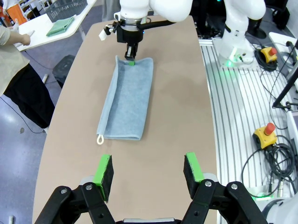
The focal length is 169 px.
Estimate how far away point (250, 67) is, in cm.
75.9
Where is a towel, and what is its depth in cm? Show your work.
Pixel: (128, 98)
Edges: (107, 93), (149, 103)
Size in pixels = sqrt((149 - 107)^2 + (103 - 93)^2) = 43 px
Real size: about 15.6 cm
Depth = focal length * real size / size in pixels = 169 * 15.6 / 43 = 61.3 cm
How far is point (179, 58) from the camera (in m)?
0.657
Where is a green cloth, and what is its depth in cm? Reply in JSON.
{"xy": [61, 26], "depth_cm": 92.5}
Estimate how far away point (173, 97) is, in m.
0.572
